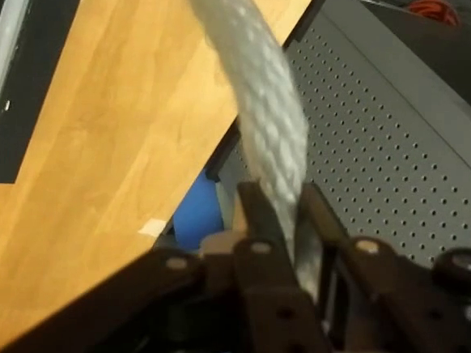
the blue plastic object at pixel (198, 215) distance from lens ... 60.7 in
